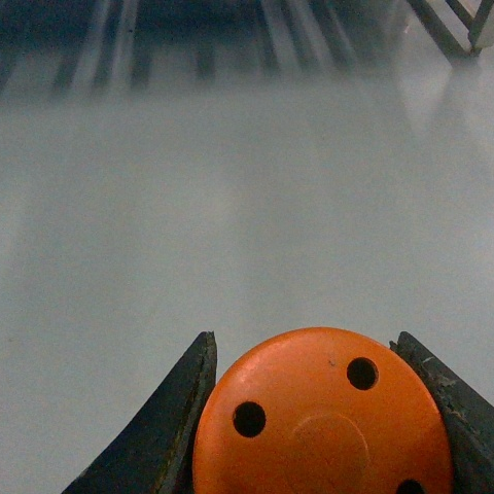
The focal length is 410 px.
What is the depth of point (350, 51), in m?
1.17
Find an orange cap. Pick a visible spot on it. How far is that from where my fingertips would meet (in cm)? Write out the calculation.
Where the fingertips would meet: at (298, 348), depth ≈ 10.1 cm
Orange cap: at (319, 412), depth ≈ 7.2 cm
Forward = object depth - fingertip depth = 7.2 - 10.1 = -2.9 cm
Right of the fingertips ≈ 0.1 cm
Down from the fingertips ≈ 0.5 cm
Straight-line distance = √(forward² + right² + down²) = √((-2.9)² + 0.1² + 0.5²) = 2.9 cm
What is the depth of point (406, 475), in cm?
6.8
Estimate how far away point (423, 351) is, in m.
0.09
